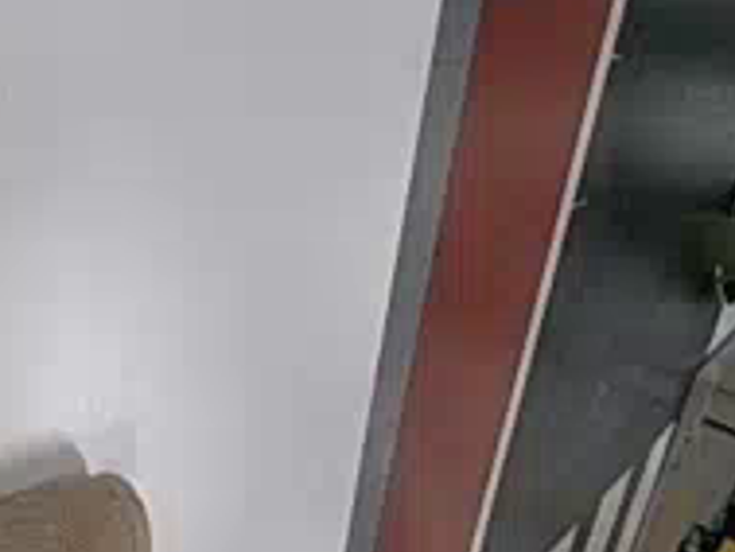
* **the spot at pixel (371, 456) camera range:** 2.48 m
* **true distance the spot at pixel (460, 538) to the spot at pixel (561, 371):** 0.83 m
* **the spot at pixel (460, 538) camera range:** 3.34 m
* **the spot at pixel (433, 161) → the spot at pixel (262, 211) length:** 1.83 m
